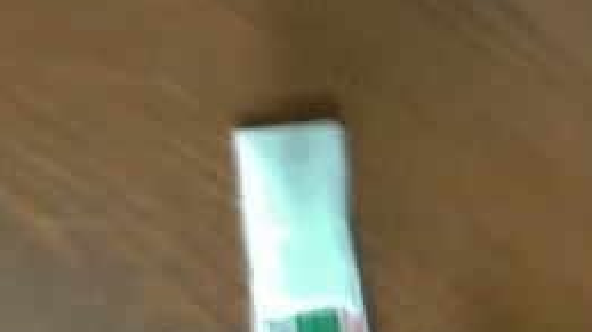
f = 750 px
> camera to the spot at pixel (501, 175) distance pls
around 0.394 m
> Depth estimate for the spot at pixel (321, 30), please.
around 0.384 m
> Tell me the distance between the spot at pixel (510, 186) and the spot at pixel (156, 184).
around 0.184 m
> is the spot at pixel (273, 131) further away than 0.8 m from cam
True or false?
false
> What is the distance between the camera and the spot at pixel (435, 243)?
around 0.381 m
> Can you measure the spot at pixel (435, 243) to the spot at pixel (444, 248)?
around 0.006 m
> Find the real distance, not the image one, between the spot at pixel (321, 30) and the spot at pixel (501, 175).
around 0.122 m
> depth from camera for the spot at pixel (510, 186)
around 0.395 m
